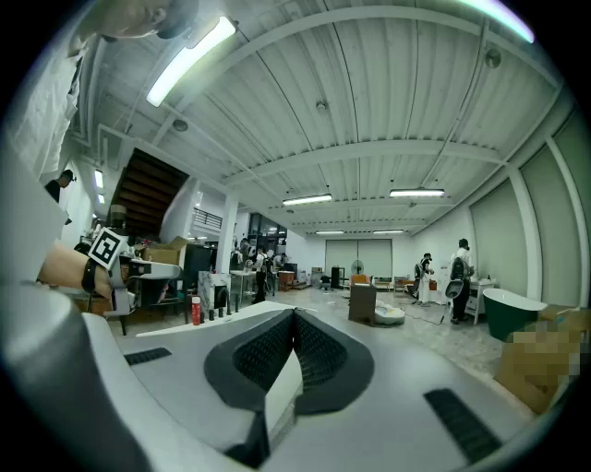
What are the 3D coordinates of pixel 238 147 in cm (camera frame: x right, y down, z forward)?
(-95.4, -155.0, 201.0)

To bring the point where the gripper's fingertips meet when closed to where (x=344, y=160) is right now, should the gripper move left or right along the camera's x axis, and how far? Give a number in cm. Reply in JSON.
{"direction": "right", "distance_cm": 88.9}

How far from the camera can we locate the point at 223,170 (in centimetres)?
257.4

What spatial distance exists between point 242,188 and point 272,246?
2.858 meters

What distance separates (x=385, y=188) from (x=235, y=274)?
4.129m

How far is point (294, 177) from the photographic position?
9.386 ft

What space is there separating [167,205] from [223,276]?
2222mm

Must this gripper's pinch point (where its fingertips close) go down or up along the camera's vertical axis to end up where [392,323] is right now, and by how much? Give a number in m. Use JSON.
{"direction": "down", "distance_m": 1.538}

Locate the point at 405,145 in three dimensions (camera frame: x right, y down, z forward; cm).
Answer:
(161.2, -138.3, 148.5)

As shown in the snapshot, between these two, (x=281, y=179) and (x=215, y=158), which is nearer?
(x=215, y=158)

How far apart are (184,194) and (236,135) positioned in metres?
1.869

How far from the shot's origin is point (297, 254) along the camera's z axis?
6.214m

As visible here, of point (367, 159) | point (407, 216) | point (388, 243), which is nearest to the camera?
point (367, 159)

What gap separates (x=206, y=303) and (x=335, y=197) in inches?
149.59

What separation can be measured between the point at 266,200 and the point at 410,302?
558.9 centimetres

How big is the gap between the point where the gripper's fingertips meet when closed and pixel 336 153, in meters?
2.347

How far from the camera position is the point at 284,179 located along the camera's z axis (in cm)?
293.5

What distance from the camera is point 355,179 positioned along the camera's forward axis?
269.3 centimetres

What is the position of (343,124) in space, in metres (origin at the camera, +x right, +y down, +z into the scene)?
(0.658, -1.559, 1.519)

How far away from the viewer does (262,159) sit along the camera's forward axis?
7.566 ft

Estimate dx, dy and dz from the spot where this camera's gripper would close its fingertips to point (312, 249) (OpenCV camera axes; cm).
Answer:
(77.0, 38.0, 602.8)

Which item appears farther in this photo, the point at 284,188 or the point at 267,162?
the point at 284,188

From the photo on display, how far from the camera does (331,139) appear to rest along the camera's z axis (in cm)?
180.5

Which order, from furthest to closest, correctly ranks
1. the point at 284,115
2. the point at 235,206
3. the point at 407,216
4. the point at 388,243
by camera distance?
the point at 388,243 → the point at 407,216 → the point at 235,206 → the point at 284,115

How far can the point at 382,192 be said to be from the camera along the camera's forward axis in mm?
3013

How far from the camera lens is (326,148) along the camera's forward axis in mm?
1962

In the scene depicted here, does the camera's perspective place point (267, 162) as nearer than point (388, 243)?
Yes
